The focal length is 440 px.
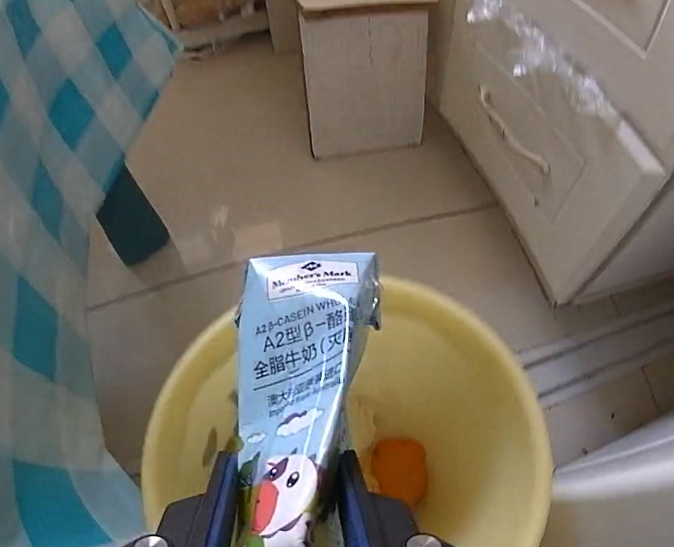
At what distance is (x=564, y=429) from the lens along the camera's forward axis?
1.475ft

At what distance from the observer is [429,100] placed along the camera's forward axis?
0.64 meters

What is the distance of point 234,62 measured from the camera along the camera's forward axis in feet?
2.67

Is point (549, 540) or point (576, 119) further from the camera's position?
point (576, 119)

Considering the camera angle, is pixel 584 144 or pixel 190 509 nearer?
pixel 190 509

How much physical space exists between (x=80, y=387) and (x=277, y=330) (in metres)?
0.23

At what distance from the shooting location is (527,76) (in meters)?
0.37

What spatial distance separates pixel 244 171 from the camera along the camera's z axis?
0.65 meters

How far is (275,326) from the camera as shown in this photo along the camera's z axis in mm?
114

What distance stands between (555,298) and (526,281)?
0.331 ft

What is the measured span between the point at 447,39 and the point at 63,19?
440 mm

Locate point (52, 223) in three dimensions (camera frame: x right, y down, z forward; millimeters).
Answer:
(-211, -48, 280)

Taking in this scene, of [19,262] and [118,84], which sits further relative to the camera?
[118,84]

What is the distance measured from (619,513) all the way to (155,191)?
684 millimetres

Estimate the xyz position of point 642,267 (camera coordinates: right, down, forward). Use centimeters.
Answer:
(33.6, -2.5, 39.8)

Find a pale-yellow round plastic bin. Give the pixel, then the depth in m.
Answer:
[473,381], 0.245 m

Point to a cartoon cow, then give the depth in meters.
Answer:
(289,501), 0.087 meters

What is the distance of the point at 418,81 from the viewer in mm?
573

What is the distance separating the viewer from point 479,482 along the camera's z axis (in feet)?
0.79
